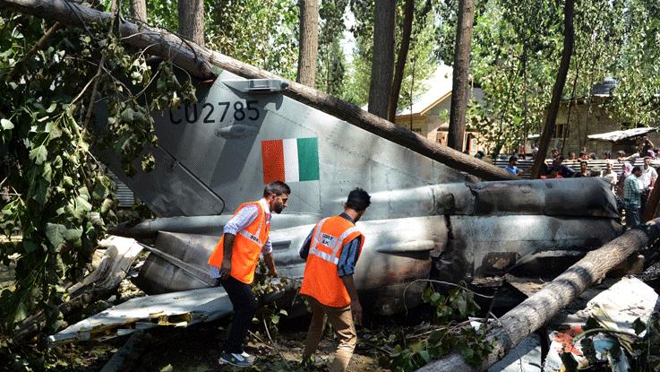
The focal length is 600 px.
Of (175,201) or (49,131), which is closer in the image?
(49,131)

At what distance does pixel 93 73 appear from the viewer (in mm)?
4895

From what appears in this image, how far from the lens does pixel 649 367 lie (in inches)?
165

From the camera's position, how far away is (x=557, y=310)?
5.08 m

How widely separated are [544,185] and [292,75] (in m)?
23.6

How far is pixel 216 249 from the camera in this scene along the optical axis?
16.9 feet

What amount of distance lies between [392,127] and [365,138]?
0.88 meters

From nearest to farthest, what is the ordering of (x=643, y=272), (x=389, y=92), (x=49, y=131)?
(x=49, y=131)
(x=643, y=272)
(x=389, y=92)

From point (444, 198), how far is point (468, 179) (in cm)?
53

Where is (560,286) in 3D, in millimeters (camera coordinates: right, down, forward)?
(2004, 878, 5357)

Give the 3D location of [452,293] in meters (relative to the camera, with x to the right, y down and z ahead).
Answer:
(0.98, 0.86, 4.86)

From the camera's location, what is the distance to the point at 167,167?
602 centimetres

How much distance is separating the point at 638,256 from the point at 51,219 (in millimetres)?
6289

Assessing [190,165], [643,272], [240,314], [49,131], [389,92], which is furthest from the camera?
[389,92]

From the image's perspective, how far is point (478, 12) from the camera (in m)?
21.6

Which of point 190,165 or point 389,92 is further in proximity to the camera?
point 389,92

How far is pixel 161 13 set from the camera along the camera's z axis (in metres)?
22.7

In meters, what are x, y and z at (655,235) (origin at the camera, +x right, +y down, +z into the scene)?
(4.13, 0.63, 7.89)

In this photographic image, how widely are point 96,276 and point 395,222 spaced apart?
313 centimetres

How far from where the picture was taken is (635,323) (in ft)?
14.7

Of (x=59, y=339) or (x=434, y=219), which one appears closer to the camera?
(x=59, y=339)

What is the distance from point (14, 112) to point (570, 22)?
7851mm

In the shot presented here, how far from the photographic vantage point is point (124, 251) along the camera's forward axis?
6160 millimetres
